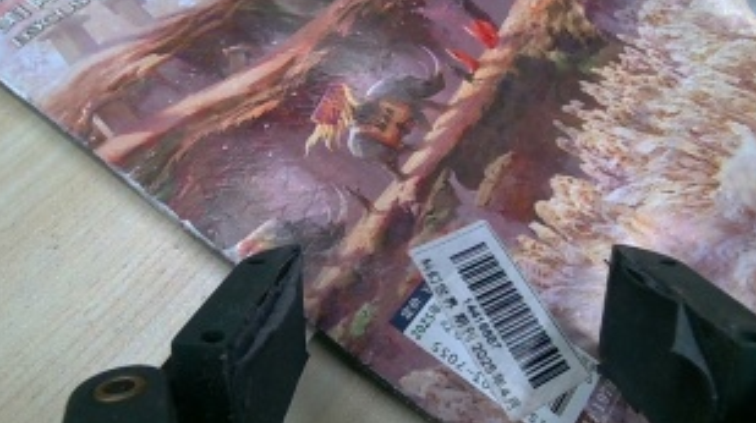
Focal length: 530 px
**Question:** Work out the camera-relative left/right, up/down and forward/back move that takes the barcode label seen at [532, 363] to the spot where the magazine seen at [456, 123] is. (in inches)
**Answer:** left by 0.5 in, then up by 2.2 in, then forward by 0.9 in

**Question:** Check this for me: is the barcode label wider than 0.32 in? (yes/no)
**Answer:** yes

